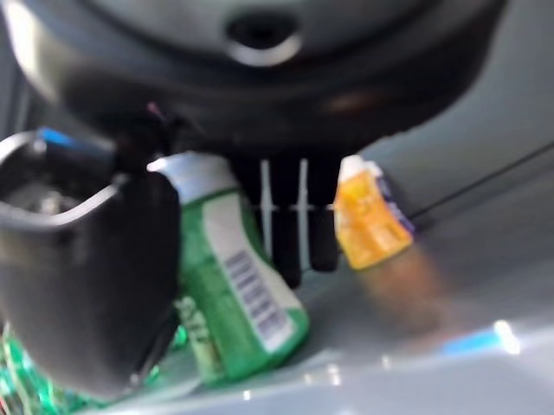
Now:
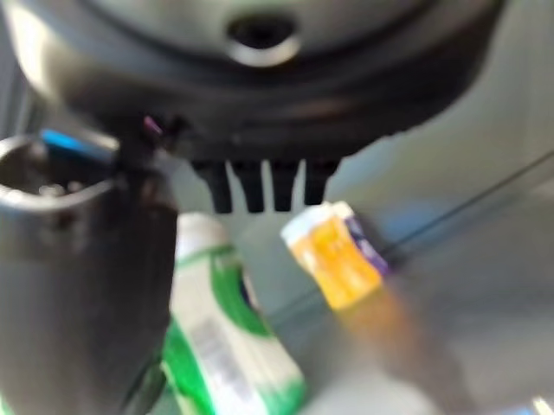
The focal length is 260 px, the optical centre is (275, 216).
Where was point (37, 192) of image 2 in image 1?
moved
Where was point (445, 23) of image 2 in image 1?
on the gripper
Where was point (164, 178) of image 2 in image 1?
on the gripper
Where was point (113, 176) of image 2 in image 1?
on the gripper
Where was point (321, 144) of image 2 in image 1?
on the gripper
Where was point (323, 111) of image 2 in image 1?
on the gripper
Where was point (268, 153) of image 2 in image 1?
on the gripper
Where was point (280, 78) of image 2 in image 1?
on the gripper
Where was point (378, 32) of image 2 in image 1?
on the gripper
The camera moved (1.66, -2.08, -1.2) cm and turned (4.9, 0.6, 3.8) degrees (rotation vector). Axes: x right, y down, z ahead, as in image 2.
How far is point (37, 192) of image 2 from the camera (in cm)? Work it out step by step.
In image 1: it moved, so can't triangulate
Depth by eye ≈ 5.9 cm
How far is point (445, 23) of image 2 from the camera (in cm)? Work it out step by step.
In image 1: it moves with the camera, so can't triangulate
Depth by eye ≈ 4.1 cm
